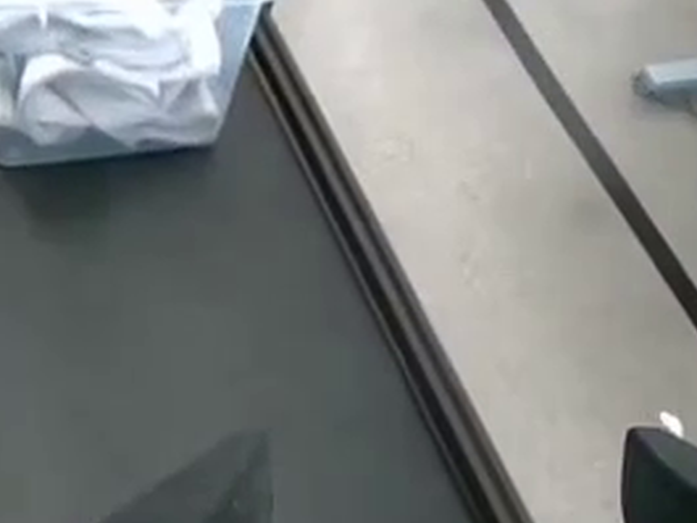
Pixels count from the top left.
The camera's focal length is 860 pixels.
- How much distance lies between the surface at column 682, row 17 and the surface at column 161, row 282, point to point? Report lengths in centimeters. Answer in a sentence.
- The 3D distance between the surface at column 682, row 17 and the surface at column 161, row 282 comes to 232.9 cm.
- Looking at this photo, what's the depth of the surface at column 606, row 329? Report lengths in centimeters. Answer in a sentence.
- The distance from the camera to the surface at column 606, row 329 is 172.9 cm.
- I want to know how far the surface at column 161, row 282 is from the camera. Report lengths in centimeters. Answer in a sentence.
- The surface at column 161, row 282 appears at a camera distance of 51.7 cm.
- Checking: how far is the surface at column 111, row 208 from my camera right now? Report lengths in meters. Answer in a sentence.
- The z-distance from the camera to the surface at column 111, row 208 is 0.536 m.
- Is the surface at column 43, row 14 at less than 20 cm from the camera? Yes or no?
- No
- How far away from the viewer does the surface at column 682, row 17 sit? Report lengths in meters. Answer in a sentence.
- From the viewpoint of this photo, the surface at column 682, row 17 is 2.461 m away.
